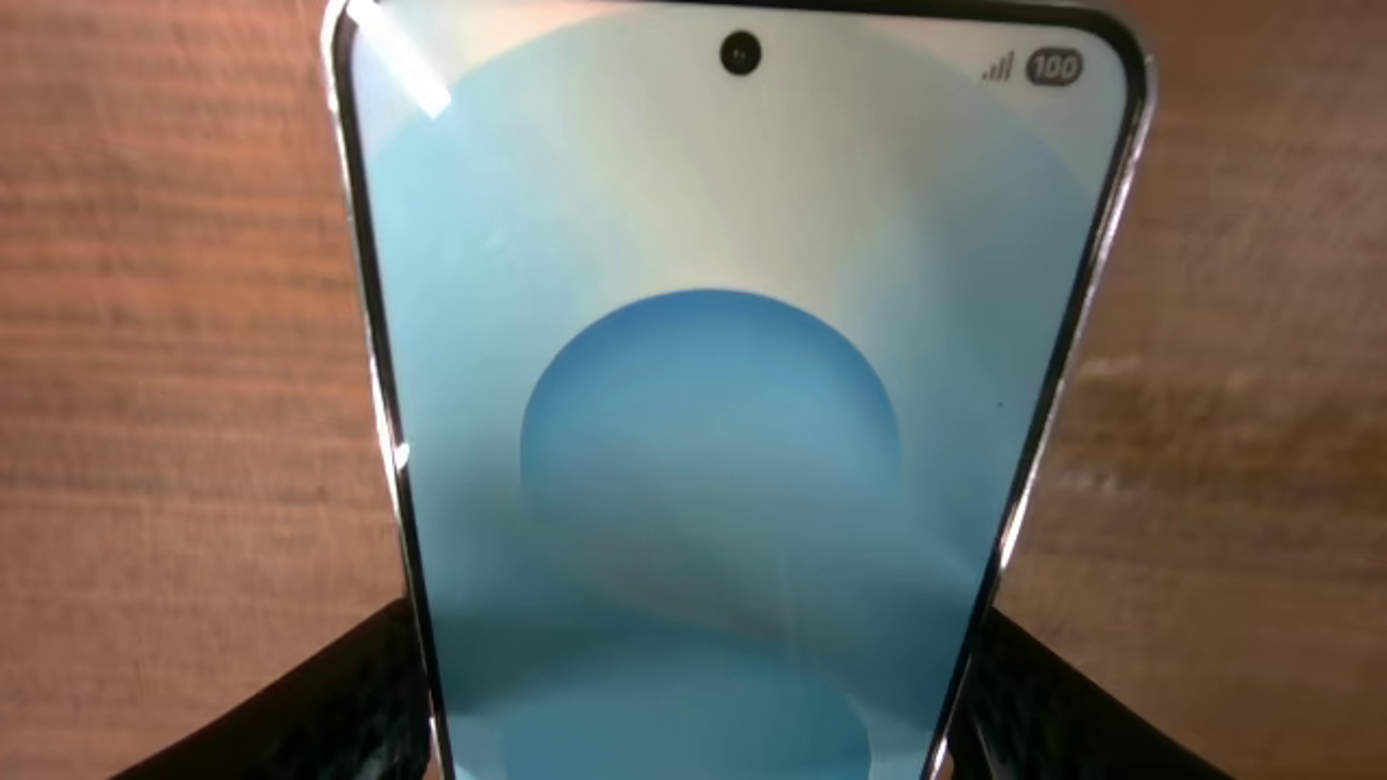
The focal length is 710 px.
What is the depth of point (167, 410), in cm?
8.3
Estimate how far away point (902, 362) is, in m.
0.066
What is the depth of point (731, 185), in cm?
6.0
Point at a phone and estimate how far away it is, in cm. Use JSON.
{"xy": [733, 217], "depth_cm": 6.1}
